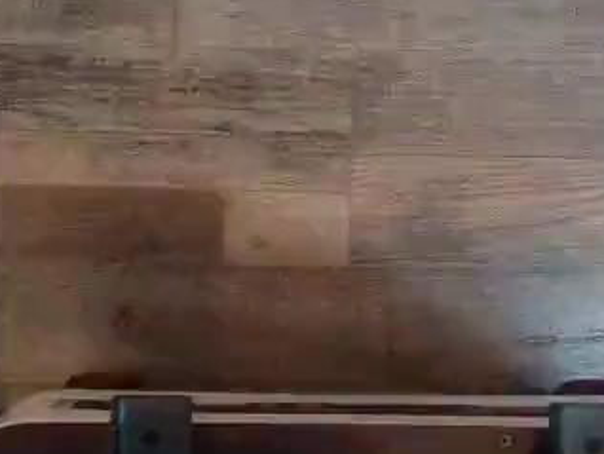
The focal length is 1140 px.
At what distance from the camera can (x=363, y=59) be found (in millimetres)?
956

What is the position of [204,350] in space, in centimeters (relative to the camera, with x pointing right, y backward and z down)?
(-8.2, -96.6, 10.3)

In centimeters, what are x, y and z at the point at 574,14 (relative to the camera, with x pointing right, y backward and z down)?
(22.7, -95.4, -17.7)

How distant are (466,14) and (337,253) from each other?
22.8 cm

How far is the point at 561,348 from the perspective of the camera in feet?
3.17

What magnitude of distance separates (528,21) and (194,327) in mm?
380

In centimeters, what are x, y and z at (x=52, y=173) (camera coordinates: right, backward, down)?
(-21.1, -96.2, -4.5)

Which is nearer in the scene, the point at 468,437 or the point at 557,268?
the point at 468,437

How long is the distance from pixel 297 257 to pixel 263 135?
0.349 ft

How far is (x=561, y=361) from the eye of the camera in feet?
3.17

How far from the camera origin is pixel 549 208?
96.1cm

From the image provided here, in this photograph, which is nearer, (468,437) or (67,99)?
(468,437)

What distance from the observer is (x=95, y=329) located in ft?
3.17

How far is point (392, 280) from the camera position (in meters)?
0.96

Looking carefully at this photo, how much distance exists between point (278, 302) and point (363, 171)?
0.13 m

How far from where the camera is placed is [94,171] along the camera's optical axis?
962mm

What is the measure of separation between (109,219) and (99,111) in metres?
0.09

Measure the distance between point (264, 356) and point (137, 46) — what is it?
0.28 m

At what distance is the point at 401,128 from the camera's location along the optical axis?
3.144 feet

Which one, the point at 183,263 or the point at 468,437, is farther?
the point at 183,263

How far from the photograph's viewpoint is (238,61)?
0.96 metres
